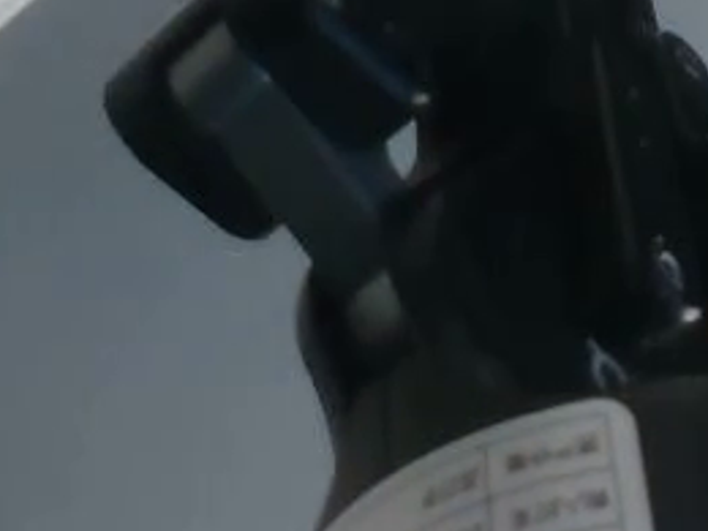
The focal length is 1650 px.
Can you measure the spot at (47, 132) to the spot at (77, 4) in meters? Number only.
Answer: 0.1
Estimate depth: the spot at (93, 499). Give it in meters. Number only.
Answer: 1.3
Report the depth value at the spot at (55, 279). Give it in meters. Number only.
Answer: 1.3
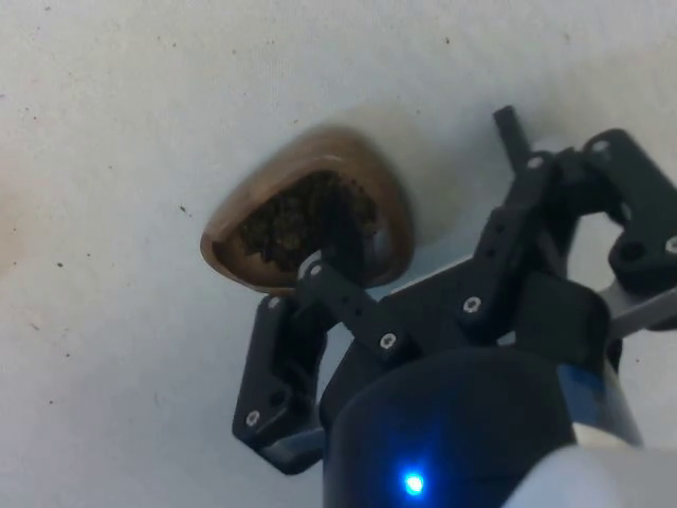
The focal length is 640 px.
Estimate depth: the spot at (161, 212). Give it in meters. Number only.
Answer: 0.3
Report the depth value at the spot at (412, 194). Give it in meters. Number only.
Answer: 0.3
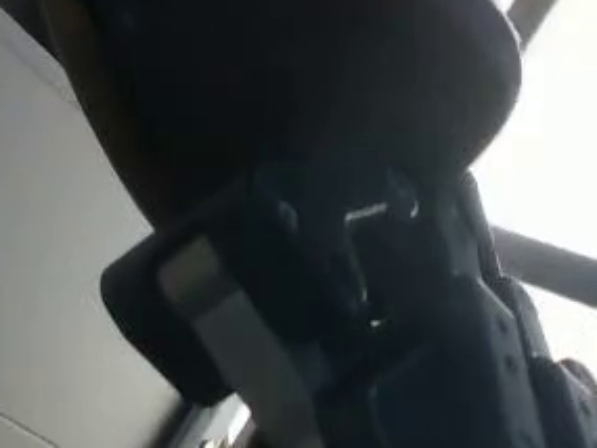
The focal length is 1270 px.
Estimate depth: the spot at (151, 400). Give it in meters. Number only.
Answer: 2.1
Report the depth value at the spot at (562, 243). Give it in meters. Number only.
Answer: 2.6
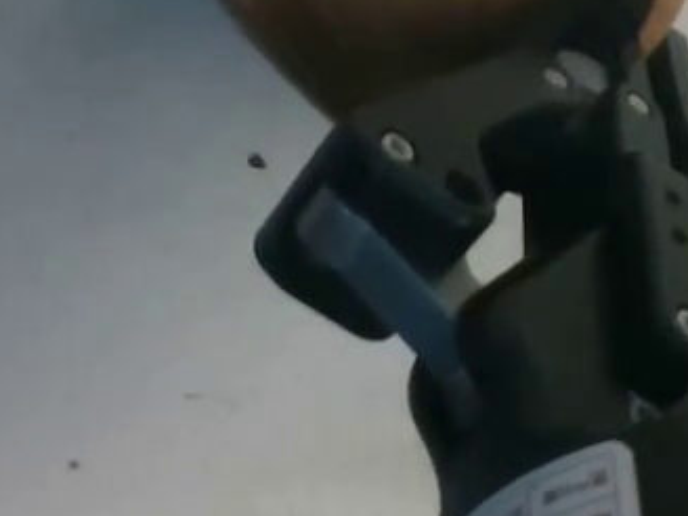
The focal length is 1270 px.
Estimate depth: the spot at (238, 296). Give it in meters. Number only.
Answer: 0.4
Report the depth value at the spot at (179, 372). Give it in meters. Number only.
Answer: 0.4
